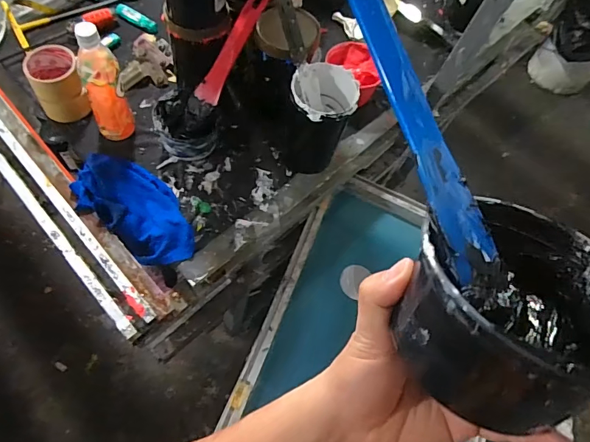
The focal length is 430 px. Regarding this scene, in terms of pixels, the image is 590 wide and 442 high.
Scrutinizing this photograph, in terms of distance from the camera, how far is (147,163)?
0.730 metres

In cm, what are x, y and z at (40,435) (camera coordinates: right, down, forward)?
(-80.4, 67.8, 127.5)

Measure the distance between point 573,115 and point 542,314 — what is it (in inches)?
93.44

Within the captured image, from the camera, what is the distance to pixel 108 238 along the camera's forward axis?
67.3 centimetres

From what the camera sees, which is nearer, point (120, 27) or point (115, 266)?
point (115, 266)

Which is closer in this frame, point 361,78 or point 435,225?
point 435,225

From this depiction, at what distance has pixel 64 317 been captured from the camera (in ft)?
4.737

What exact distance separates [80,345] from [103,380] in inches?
6.48

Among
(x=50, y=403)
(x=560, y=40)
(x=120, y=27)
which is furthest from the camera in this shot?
(x=560, y=40)

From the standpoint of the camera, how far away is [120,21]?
85.7cm

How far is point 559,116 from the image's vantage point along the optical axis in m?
2.211

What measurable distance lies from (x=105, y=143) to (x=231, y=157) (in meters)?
0.224

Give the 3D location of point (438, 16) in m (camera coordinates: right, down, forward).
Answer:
(0.323, -0.468, 1.006)

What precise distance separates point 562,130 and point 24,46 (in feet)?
7.670

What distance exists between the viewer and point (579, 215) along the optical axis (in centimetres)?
195.0

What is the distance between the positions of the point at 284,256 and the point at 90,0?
0.695 metres

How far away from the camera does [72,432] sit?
4.128 feet

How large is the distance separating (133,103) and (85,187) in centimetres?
19.6

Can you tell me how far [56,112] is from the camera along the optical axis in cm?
73.1

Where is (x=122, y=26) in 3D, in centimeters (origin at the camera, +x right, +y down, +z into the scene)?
(-36.5, -41.0, 85.6)

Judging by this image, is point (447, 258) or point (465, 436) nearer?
point (447, 258)

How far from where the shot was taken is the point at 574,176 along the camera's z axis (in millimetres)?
1928

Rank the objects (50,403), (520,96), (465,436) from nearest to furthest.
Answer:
(465,436)
(50,403)
(520,96)
